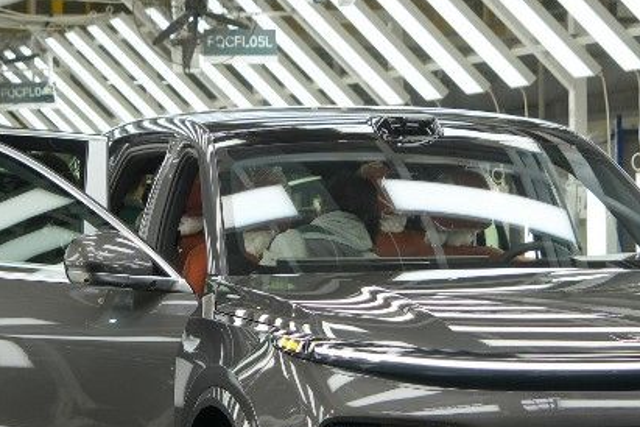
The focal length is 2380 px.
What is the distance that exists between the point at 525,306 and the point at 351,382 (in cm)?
60

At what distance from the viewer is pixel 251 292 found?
6.72 meters

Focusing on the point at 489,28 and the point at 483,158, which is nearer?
the point at 483,158

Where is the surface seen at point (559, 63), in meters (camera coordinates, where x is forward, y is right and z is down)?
(25.07, 2.52, -1.58)

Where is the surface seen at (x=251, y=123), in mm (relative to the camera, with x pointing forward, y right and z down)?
(7635, -220, -287)

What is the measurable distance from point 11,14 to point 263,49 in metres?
8.34

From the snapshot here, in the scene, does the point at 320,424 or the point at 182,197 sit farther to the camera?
the point at 182,197

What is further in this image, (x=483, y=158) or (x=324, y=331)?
(x=483, y=158)

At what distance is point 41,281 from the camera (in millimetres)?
7178

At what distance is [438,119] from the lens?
7.74 m

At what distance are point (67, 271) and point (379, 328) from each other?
1159 mm

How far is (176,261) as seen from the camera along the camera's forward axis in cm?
759

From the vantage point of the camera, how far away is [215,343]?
22.0 feet

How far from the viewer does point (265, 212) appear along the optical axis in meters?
7.19

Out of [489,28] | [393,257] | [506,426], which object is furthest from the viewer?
[489,28]

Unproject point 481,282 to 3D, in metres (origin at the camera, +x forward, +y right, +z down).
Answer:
(6.80, 0.46, 0.20)

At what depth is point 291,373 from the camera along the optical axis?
247 inches

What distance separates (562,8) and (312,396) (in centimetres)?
1918

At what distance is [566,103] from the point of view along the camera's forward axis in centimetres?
2602

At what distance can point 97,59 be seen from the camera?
35169 millimetres

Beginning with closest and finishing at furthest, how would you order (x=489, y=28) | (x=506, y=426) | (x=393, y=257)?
(x=506, y=426) → (x=393, y=257) → (x=489, y=28)

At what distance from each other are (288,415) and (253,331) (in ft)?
1.16

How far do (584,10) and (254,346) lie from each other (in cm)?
1780
